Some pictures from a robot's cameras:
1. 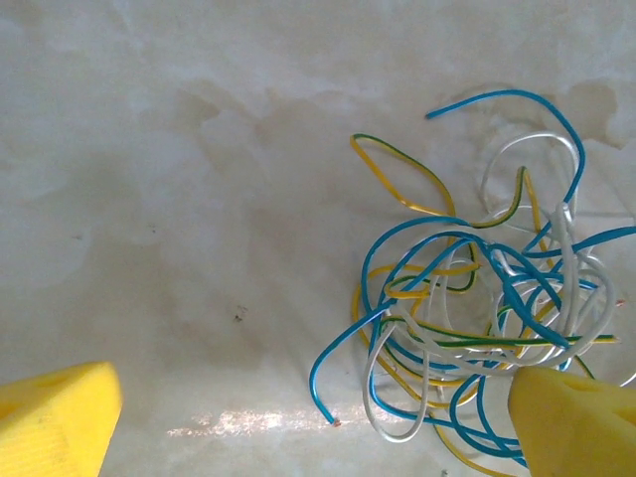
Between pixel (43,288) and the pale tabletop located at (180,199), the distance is 4.7 cm.
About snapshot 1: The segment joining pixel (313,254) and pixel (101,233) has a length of 6.6 cm.
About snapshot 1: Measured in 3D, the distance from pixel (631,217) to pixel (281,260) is 15.0 cm.
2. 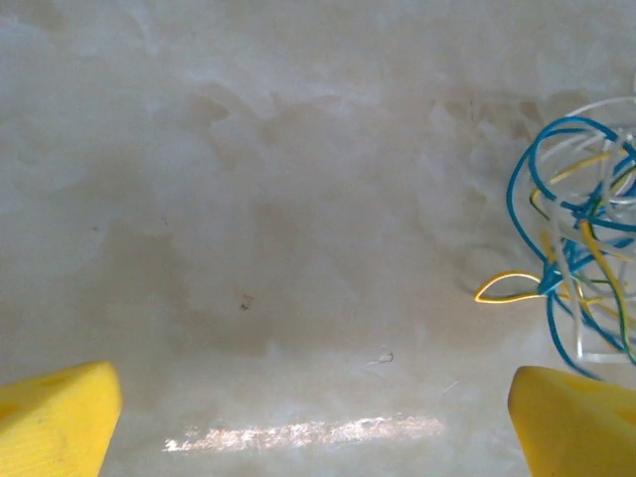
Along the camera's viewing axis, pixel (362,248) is 14.6 cm out.
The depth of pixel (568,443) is 7.5 cm.
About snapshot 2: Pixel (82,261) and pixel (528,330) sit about 17.2 cm from each other.
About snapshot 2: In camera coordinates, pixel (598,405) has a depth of 7.1 cm.
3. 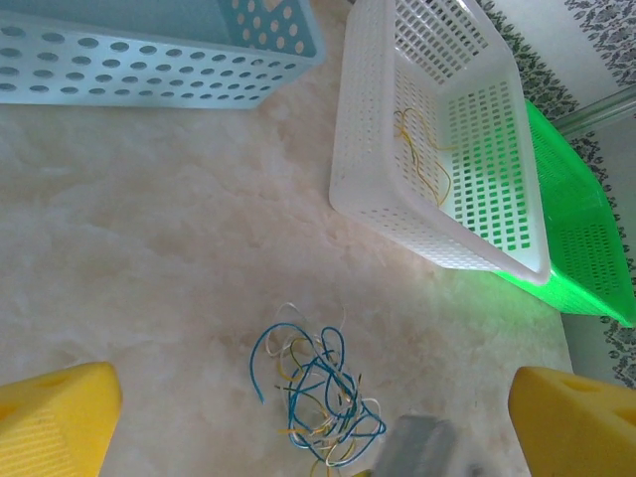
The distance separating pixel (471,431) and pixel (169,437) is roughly 33.3 cm.
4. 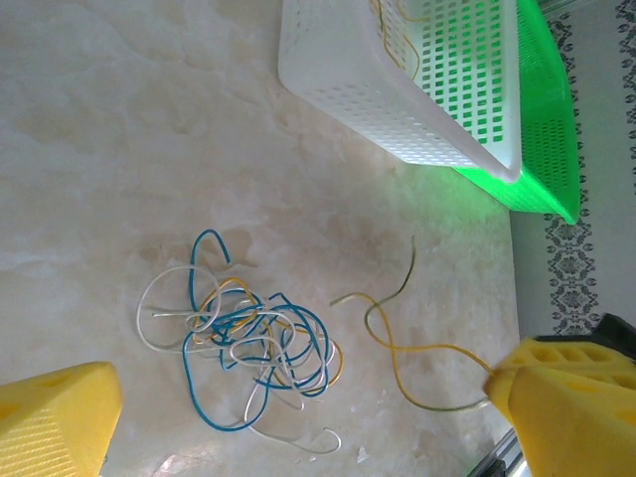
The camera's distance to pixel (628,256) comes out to 62.8 cm.
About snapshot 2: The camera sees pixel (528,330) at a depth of 16.4 cm.
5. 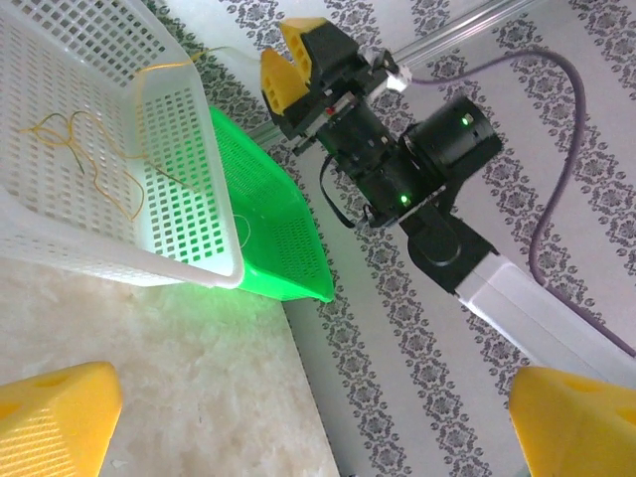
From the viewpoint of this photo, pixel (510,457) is 66.7 cm away.
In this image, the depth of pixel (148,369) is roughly 38.6 cm.
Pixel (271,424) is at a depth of 54.9 cm.
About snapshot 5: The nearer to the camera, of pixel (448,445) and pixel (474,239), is pixel (474,239).
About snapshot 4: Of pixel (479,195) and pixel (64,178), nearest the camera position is pixel (64,178).
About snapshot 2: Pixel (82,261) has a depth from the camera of 12.2 cm.
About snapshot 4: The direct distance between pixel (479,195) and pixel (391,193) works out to 25.1 cm.
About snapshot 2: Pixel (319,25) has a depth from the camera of 14.2 cm.
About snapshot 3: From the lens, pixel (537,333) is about 59.2 cm away.
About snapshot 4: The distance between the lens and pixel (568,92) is 66.3 cm.
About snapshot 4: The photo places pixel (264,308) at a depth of 25.7 cm.
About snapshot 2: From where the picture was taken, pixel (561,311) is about 16.9 cm away.
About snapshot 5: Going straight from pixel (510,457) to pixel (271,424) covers 43.1 cm.
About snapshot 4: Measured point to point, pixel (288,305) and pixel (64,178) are 15.7 cm apart.
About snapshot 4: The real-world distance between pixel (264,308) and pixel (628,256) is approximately 66.0 cm.
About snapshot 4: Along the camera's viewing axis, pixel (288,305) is 27.6 cm out.
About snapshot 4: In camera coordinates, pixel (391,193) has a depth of 39.5 cm.
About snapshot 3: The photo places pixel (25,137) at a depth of 22.2 cm.
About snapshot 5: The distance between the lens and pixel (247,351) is 57.0 cm.
